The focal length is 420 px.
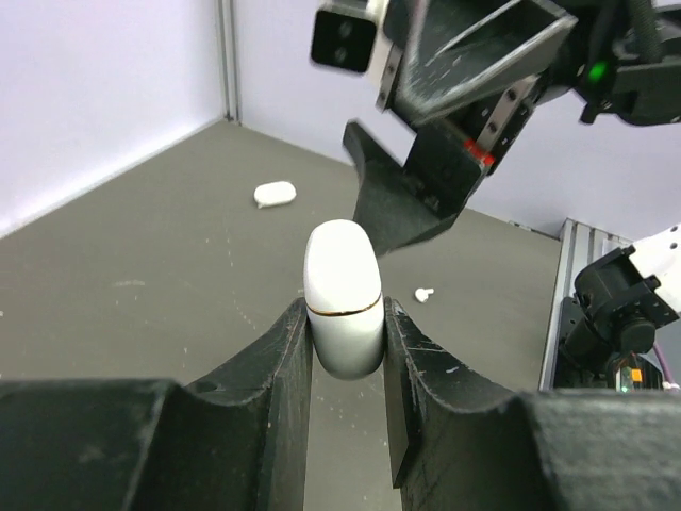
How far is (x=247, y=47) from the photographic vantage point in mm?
822

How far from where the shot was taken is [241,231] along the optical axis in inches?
24.50

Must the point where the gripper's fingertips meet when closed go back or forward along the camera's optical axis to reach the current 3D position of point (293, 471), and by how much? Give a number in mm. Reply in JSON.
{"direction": "back", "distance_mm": 61}

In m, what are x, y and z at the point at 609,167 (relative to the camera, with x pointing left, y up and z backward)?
(-0.423, 0.142, -0.661)

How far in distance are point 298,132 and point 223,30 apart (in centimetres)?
23.8

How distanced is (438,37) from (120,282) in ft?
1.635

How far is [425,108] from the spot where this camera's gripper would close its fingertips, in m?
0.075

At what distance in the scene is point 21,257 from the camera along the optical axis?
1.764 feet

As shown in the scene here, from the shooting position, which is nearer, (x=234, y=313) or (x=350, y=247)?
(x=350, y=247)

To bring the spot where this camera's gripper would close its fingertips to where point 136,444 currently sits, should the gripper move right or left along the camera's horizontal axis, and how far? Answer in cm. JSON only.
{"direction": "left", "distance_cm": 1.7}

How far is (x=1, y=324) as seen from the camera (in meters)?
0.461

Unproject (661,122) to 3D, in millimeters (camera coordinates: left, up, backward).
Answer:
(-202, 85, -263)

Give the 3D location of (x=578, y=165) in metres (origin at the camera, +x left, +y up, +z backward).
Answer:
(-0.382, 0.149, -0.678)

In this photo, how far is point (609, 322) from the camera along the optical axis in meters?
0.418

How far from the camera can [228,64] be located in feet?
2.790

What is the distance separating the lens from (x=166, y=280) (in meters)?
0.537

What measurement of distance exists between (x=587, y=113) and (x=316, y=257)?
9.55 inches

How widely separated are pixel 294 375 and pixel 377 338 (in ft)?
0.120

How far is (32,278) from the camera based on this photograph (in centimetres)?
51.3

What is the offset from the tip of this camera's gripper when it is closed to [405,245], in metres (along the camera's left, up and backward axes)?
(-0.033, 0.025, -0.089)

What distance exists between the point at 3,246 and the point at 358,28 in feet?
1.831

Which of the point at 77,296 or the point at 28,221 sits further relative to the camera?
the point at 28,221

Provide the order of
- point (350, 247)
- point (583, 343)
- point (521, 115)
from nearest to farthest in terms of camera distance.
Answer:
point (350, 247)
point (521, 115)
point (583, 343)

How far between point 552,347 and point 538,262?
6.66 inches

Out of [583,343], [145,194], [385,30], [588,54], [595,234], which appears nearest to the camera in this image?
[385,30]

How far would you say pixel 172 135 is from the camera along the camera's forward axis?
0.803 meters

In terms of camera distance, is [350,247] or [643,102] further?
[643,102]
